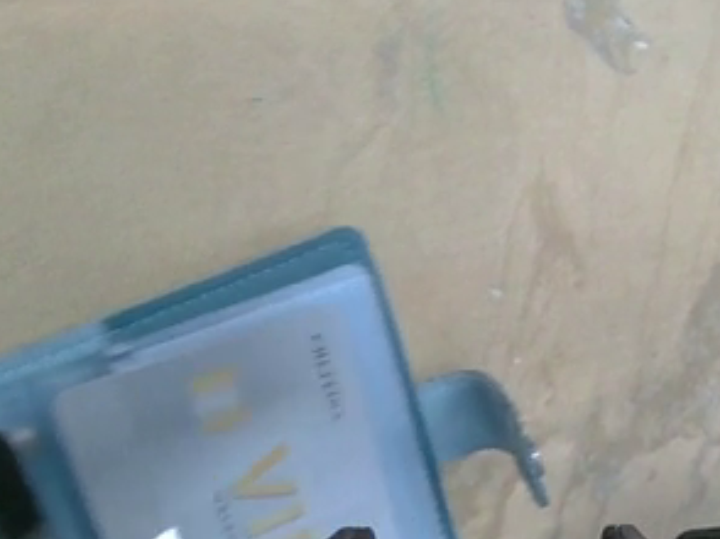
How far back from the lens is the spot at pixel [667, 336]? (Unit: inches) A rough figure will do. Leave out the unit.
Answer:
12
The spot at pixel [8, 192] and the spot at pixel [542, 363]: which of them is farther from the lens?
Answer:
spot at pixel [542, 363]
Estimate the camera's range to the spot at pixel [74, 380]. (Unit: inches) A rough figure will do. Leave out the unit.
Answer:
7
